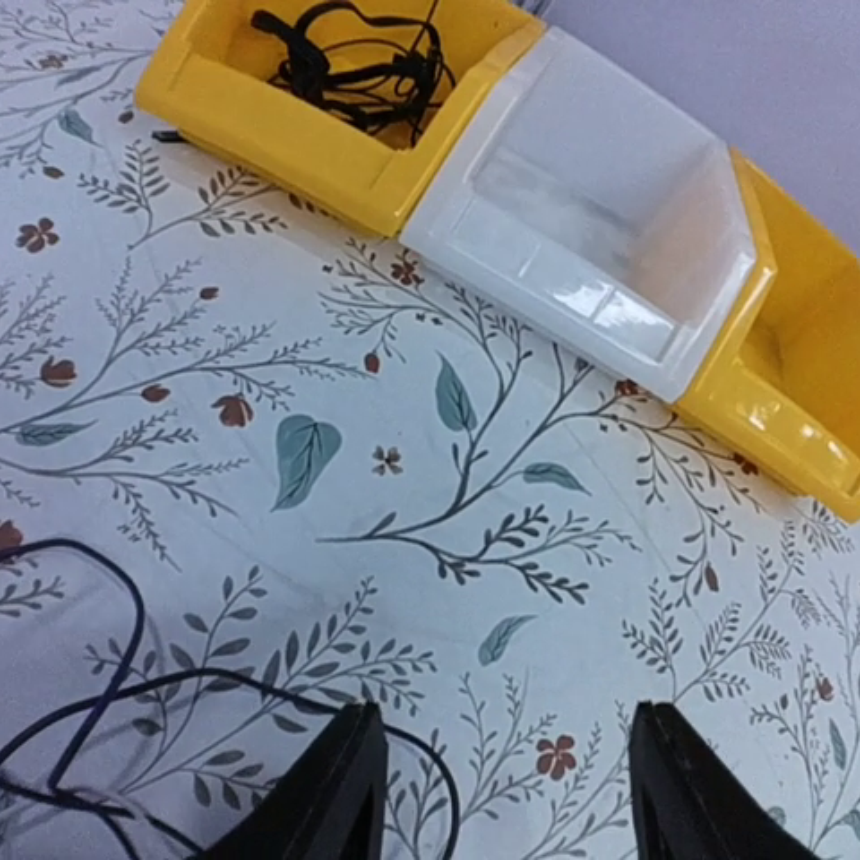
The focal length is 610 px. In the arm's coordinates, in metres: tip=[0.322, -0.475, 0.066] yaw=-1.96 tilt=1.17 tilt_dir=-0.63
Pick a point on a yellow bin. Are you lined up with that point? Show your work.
Yellow bin: at (208, 76)
Spot straight below the gripper: (389, 759)
Error right in the picture ≈ -0.117 m
Error up in the picture ≈ 0.194 m
Picture right, in the arm's axes = (cos(yaw), sin(yaw)) = (cos(-1.96), sin(-1.96)) = (-0.379, -0.925)
Picture up, in the arm's axes = (-sin(yaw), cos(yaw)) = (0.925, -0.379)
Move = error right * picture right + error up * picture up = -0.117 * (-0.379, -0.925) + 0.194 * (0.925, -0.379) = (0.224, 0.035) m
Goal = tip + move = (0.322, -0.475) + (0.224, 0.035) = (0.546, -0.440) m
Distance to move = sqrt(0.224^2 + 0.035^2) = 0.227 m
Lined up (within 0.02 m)? 0.227 >= 0.02, so no
